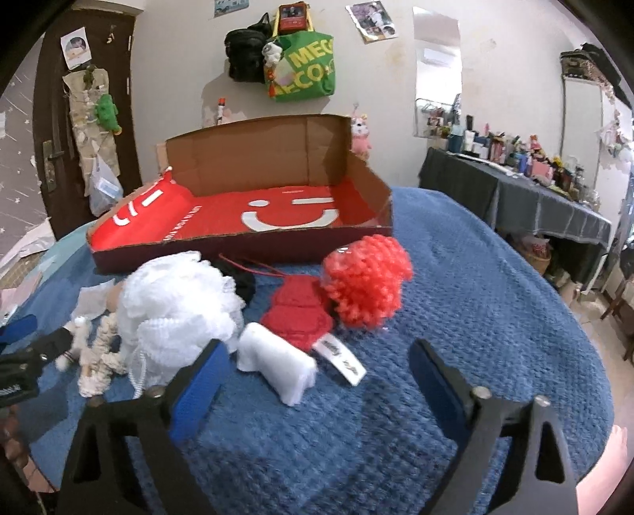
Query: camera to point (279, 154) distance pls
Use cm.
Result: roughly 39.6 cm
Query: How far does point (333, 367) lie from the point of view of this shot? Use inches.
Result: roughly 5.6 in
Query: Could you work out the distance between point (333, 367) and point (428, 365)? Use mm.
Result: roughly 72 mm
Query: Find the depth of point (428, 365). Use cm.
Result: roughly 8.4 cm
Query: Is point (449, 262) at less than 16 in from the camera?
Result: yep
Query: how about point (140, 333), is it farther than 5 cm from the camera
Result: yep
